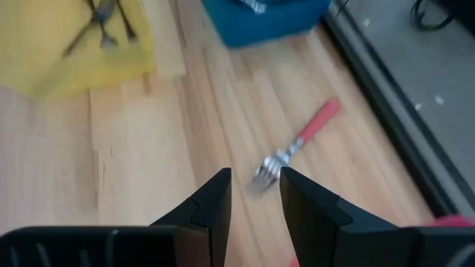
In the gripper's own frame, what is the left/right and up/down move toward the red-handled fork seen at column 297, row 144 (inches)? Move the gripper 2.7 in to the right and 2.6 in down.
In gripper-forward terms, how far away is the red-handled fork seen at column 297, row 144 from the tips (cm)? I'd say 19.1 cm.
